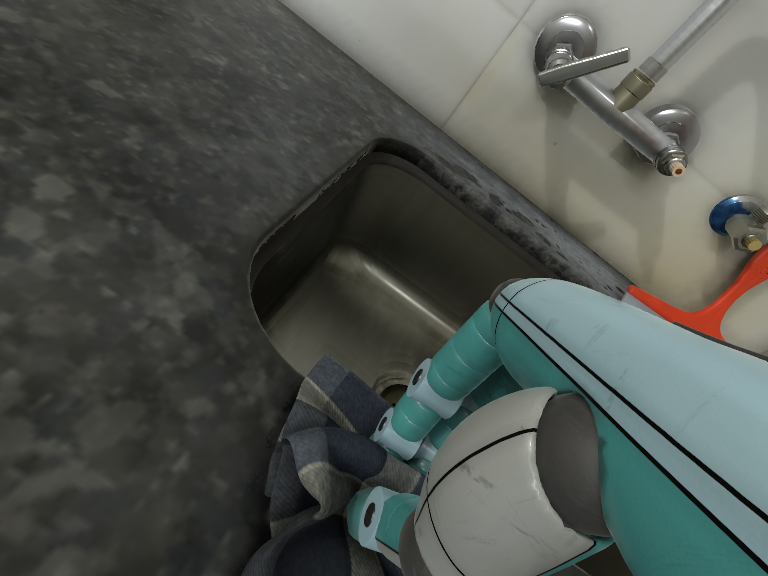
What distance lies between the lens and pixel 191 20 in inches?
15.26

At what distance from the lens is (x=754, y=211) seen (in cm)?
48.4

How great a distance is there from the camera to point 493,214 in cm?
50.3

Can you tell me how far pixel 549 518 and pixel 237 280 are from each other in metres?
0.199

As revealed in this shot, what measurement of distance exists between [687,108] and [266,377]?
1.742 feet

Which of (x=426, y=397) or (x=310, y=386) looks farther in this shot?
(x=310, y=386)

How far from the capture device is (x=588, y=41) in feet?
1.475

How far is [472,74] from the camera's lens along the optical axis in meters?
0.521

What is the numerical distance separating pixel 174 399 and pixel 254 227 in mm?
123

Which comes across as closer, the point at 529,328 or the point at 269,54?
the point at 529,328

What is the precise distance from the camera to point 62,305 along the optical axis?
0.179 meters

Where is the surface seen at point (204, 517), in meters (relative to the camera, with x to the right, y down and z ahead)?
(-0.068, 0.087, 0.160)

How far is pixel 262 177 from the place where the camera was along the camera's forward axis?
0.303 meters

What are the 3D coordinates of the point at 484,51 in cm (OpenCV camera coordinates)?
(12.0, -28.2, 50.3)

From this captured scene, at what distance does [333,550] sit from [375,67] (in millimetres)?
548

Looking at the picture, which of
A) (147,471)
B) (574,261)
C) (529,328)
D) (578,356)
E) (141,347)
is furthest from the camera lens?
(574,261)

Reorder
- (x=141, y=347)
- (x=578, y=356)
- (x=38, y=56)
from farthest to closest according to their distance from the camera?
1. (x=38, y=56)
2. (x=141, y=347)
3. (x=578, y=356)

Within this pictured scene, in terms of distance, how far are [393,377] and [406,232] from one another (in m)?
0.183

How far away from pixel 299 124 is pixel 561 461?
364 millimetres

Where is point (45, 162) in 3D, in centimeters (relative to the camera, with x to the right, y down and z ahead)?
(-17.3, -6.4, 21.6)

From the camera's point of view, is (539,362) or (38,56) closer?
(539,362)

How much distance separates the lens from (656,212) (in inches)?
21.41

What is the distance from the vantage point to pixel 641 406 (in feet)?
0.226
